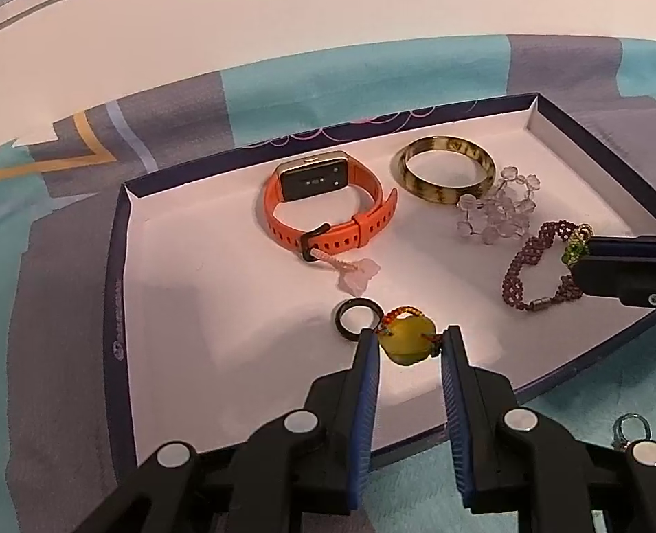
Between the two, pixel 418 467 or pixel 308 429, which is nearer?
pixel 308 429

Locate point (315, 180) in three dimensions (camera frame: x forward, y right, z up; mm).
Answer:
(243, -8, 50)

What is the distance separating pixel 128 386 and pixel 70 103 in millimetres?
238

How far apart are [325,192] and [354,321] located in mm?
91

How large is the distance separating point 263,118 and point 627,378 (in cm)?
29.8

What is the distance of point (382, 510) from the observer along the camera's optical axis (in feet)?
0.459

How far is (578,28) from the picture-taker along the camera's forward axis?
333 mm

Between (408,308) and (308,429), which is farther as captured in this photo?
(408,308)

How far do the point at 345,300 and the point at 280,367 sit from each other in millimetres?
45

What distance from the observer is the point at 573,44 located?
0.334 m

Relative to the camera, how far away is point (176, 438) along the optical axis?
0.531 feet

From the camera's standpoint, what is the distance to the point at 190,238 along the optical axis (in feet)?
0.773

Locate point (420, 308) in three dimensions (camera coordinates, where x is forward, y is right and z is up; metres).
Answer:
(0.195, 0.043, -0.020)

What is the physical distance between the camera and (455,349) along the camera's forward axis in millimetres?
105

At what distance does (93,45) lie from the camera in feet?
0.813

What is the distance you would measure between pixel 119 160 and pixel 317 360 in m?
0.237

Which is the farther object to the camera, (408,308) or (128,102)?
(128,102)

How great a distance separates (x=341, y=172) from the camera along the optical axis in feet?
0.798

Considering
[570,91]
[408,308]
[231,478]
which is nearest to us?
[231,478]

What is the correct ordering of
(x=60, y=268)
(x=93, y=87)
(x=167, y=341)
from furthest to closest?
(x=93, y=87) > (x=60, y=268) > (x=167, y=341)

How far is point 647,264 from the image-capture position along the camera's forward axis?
0.122 metres

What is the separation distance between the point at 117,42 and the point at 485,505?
337mm

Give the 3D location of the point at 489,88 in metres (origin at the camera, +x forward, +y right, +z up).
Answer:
(0.342, 0.144, 0.163)
